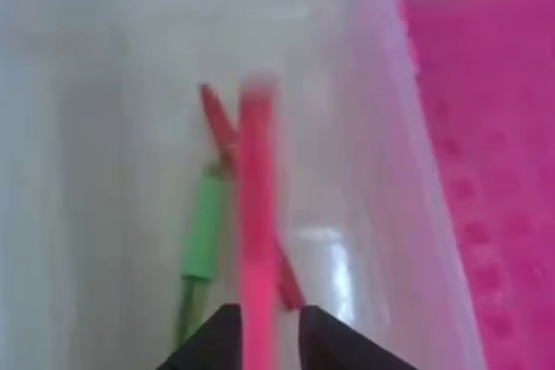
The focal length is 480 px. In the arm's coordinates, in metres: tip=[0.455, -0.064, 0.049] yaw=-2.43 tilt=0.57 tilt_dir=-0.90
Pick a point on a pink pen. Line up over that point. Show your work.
Pink pen: pixel (255, 139)
Going straight down, the gripper lands at: (255, 330)
Error right in the picture ≈ 0.001 m
Error up in the picture ≈ 0.067 m
Picture right, in the arm's axes = (cos(yaw), sin(yaw)) = (cos(-2.43), sin(-2.43)) = (-0.757, -0.653)
Picture up, in the arm's axes = (-sin(yaw), cos(yaw)) = (0.653, -0.757)
Move = error right × picture right + error up × picture up = 0.001 × (-0.757, -0.653) + 0.067 × (0.653, -0.757) = (0.043, -0.051) m
Goal = tip + move = (0.455, -0.064) + (0.043, -0.051) = (0.498, -0.115) m
Distance to move = √(0.043² + (-0.051)²) = 0.067 m
Already lined up (within 0.02 m)? 0.067 ≥ 0.02, so no
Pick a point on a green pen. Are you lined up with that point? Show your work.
Green pen: pixel (203, 239)
Going straight down, the gripper lands at: (255, 330)
Error right in the picture ≈ -0.018 m
Error up in the picture ≈ 0.030 m
Picture right, in the arm's axes = (cos(yaw), sin(yaw)) = (cos(-2.43), sin(-2.43)) = (-0.757, -0.653)
Picture up, in the arm's axes = (-sin(yaw), cos(yaw)) = (0.653, -0.757)
Move = error right × picture right + error up × picture up = -0.018 × (-0.757, -0.653) + 0.030 × (0.653, -0.757) = (0.033, -0.011) m
Goal = tip + move = (0.455, -0.064) + (0.033, -0.011) = (0.488, -0.075) m
Distance to move = √(0.033² + (-0.011)²) = 0.035 m
Lined up (within 0.02 m)? 0.035 ≥ 0.02, so no
